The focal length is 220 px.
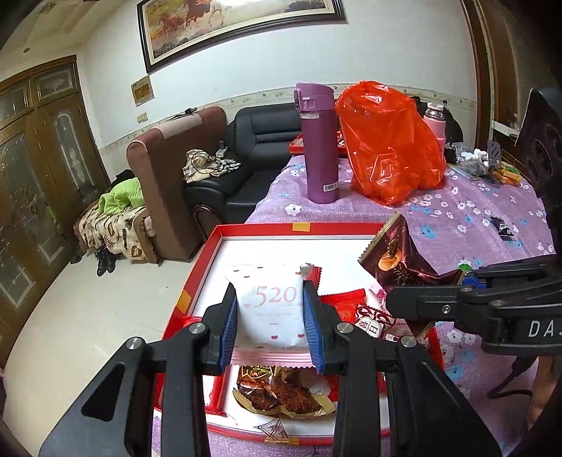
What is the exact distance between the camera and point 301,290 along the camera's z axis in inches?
4.23

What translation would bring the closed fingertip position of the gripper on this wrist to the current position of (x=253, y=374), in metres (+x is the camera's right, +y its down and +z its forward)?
(-0.014, 0.082, 0.019)

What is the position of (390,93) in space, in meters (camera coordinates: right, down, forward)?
(0.213, -0.246, 0.288)

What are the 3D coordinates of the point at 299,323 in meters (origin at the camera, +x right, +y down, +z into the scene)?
(0.014, 0.045, 0.100)

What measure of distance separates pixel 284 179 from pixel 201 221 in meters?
1.037

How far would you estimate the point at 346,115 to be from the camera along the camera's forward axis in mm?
372

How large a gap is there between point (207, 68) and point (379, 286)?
2058mm

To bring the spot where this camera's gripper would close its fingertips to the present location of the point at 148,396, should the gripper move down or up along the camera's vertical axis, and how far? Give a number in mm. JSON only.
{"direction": "down", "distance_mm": 21}

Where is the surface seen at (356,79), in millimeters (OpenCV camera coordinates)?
(669, -1186, 1305)

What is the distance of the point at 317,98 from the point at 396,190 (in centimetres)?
21.7

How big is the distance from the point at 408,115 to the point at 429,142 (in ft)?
0.376

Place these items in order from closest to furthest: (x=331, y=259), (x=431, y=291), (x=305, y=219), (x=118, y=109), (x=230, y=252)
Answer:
(x=431, y=291) < (x=331, y=259) < (x=230, y=252) < (x=305, y=219) < (x=118, y=109)

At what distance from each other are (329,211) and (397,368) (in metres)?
0.321

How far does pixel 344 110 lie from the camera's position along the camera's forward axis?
360 mm

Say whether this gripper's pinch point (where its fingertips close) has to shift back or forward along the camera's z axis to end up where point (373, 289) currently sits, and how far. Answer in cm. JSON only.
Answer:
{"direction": "forward", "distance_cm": 8.1}

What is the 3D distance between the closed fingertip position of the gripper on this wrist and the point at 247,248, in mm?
187

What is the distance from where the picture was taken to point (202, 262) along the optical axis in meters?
0.271

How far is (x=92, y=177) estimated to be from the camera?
83.46 inches

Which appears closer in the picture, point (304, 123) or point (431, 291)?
point (431, 291)

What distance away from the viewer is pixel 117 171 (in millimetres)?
2344

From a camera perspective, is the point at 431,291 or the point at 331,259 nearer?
the point at 431,291

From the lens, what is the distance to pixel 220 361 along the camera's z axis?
0.065 metres

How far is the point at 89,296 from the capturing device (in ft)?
4.231

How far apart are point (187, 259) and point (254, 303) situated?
1.486m

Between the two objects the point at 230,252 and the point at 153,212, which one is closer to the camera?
the point at 230,252

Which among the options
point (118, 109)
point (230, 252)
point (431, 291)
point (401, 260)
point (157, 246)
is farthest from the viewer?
point (118, 109)

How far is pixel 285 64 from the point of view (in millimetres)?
1358
